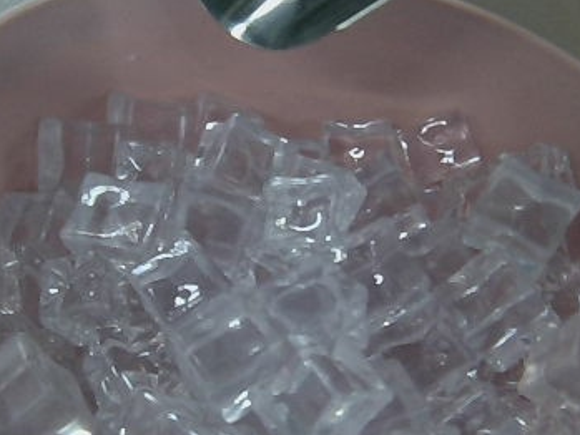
Depth estimate for the point at (25, 47), please. [mm] Maybe 223mm.
From the point at (451, 55), how far is the point at (427, 420)? [mm] Looks like 115mm.
need distance the point at (366, 356) to the point at (336, 133)
[mm] Somewhere around 84mm.
Could you work out the distance between the point at (388, 198) and the point at (363, 45)? [mm] 50mm
What's farther from the viewpoint: the point at (427, 420) or the point at (451, 55)? The more distant is the point at (451, 55).
Tell me: the point at (366, 356) or the point at (388, 198), which is nearer the camera? The point at (366, 356) is closest.
Give the depth of the point at (363, 45) relative to the camera. [mm] Maybe 251mm.
